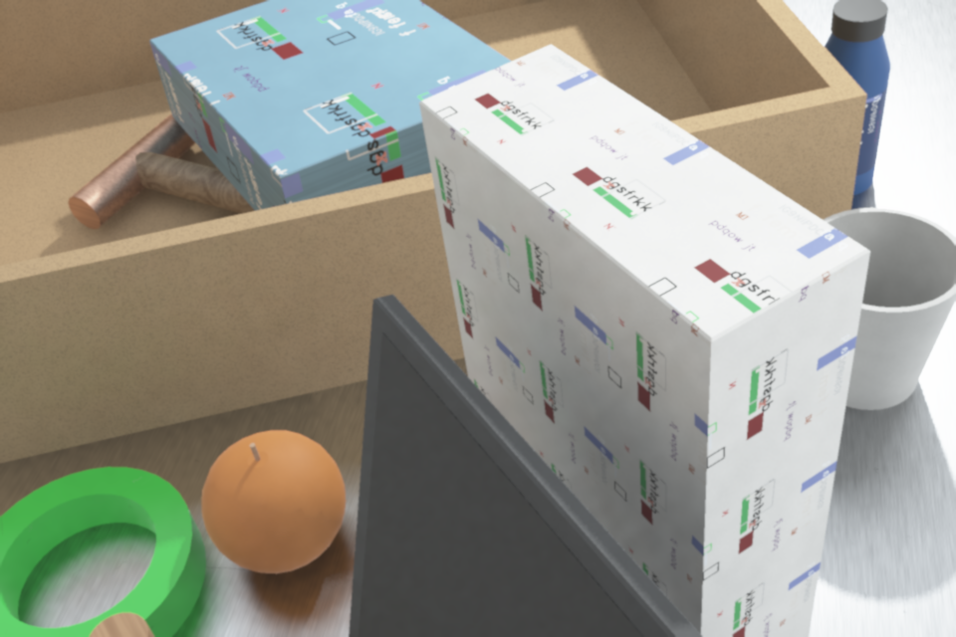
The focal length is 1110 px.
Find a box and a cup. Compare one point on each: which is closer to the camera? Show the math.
Box: pixel (315, 92), depth ≈ 68.1 cm
Cup: pixel (897, 281), depth ≈ 57.7 cm
Compare the depths: 57.7 < 68.1
Closer: cup
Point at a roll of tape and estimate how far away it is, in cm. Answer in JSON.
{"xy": [95, 508], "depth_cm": 56.6}
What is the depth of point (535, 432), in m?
0.461
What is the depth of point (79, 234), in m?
0.760
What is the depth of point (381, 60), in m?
0.705
